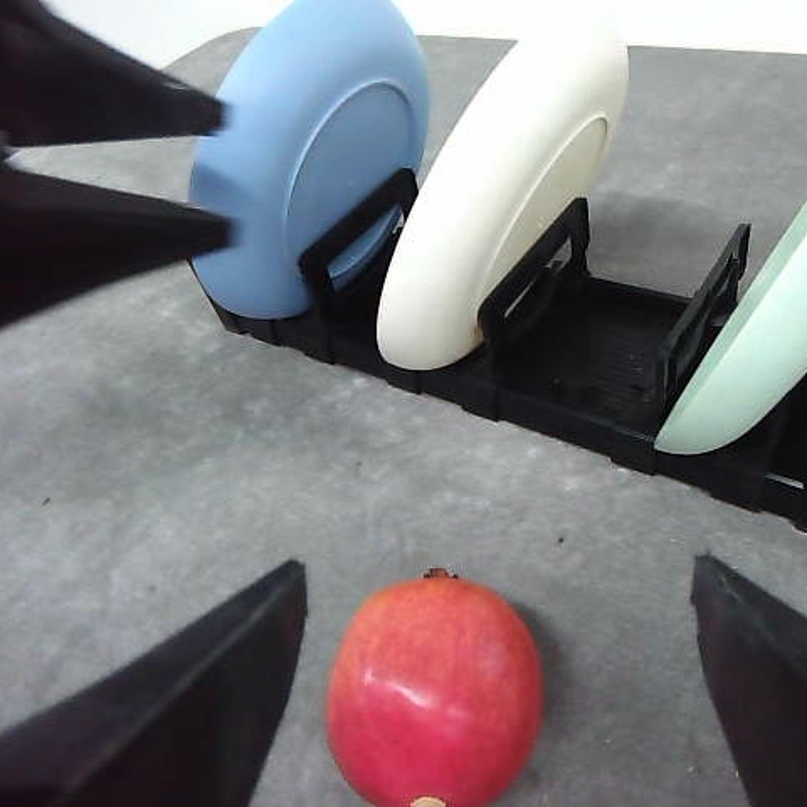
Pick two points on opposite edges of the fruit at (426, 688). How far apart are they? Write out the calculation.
True size ≈ 7.3 cm
Edge pixels: (328, 688), (540, 688)
Apparent size = 540 − 328 = 212 px
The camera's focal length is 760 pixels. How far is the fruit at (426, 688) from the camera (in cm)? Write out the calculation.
Depth = focal length × true size / apparent size = 760 × 7.3 / 212 = 26.2 cm
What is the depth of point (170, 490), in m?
0.422
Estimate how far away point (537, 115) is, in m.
0.303
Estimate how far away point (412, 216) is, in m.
0.308
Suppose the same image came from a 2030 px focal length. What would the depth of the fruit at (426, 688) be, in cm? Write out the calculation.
Depth = focal length × true size / apparent size = 2030 × 7.3 / 212 = 69.9 cm
